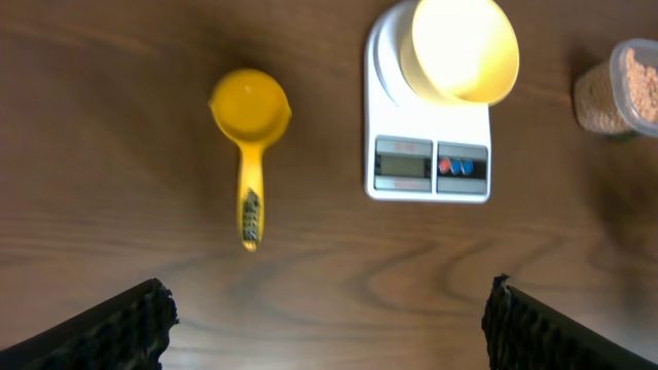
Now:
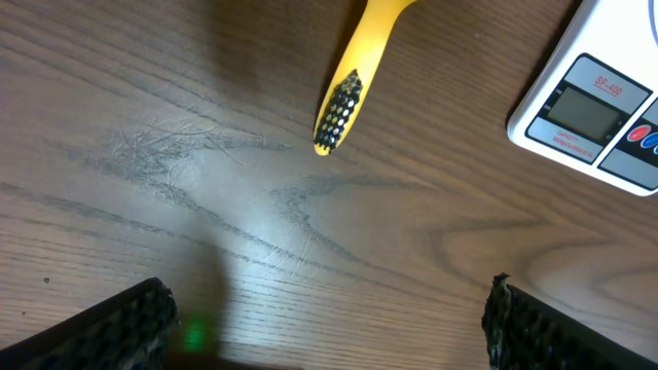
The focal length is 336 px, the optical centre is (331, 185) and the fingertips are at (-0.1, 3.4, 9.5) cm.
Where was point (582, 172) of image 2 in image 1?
[431, 199]
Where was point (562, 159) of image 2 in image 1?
[411, 195]
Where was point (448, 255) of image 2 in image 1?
[378, 295]
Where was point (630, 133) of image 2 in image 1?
[439, 165]
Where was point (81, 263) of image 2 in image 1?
out of view
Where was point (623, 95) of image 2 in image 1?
[417, 148]
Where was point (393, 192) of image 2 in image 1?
[312, 260]
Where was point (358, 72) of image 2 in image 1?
[251, 188]
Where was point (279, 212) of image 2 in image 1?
[239, 303]
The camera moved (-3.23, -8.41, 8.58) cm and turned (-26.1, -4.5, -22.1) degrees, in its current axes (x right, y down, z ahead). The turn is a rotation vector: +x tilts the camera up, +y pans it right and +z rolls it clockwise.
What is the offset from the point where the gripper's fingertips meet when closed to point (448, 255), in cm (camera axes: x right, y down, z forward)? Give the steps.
Same point in image 1: (378, 295)
Lens distortion: small
Without the rotation = (378, 295) rotated by (26.1, 4.5, 22.1) degrees = (387, 156)
Shift in y = 156 - 255 = -99 px
Pixels from centre = 156 - 185 = -29 px
Depth = (focal length * move down - pixels from centre * move ahead) / shift = (336 * (-8.41) - (-29) * 8.58) / (-99) = (-2825.76 - (-248.82)) / (-99) = -2576.94 / (-99) = 26.0 cm
Right of the camera = (x - centre x) * depth / focal length = (448 - 331) * 26.0 / 336 = 9.1 cm
Down from the camera = (y - centre y) * depth / focal length = (255 - 185) * 26.0 / 336 = 5.4 cm
Offset = (right, down, depth) - fingertips = (9.1, 5.4, 26.0) - (-0.1, 3.4, 9.5) = (9.2, 2.0, 16.5) cm
Is that point where the fingertips would close? no
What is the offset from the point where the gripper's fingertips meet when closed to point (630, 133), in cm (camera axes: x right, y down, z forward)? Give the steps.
Same point in image 1: (439, 165)
Lens distortion: small
Without the rotation = (439, 165) rotated by (26.1, 4.5, 22.1) degrees = (514, 54)
Shift in x = 514 - 630 = -116 px
Pixels from centre = 514 - 331 = 183 px
Depth = (focal length * move right - pixels from centre * move ahead) / shift = (336 * (-3.23) - 183 * 8.58) / (-116) = (-1085.28 - 1570.14) / (-116) = -2655.42 / (-116) = 22.9 cm
Right of the camera ≈ 20.7 cm
Down from the camera ≈ -3.7 cm
Offset = (right, down, depth) - fingertips = (20.7, -3.7, 22.9) - (-0.1, 3.4, 9.5) = (20.8, -7.1, 13.4) cm
Is that point where the fingertips would close? no
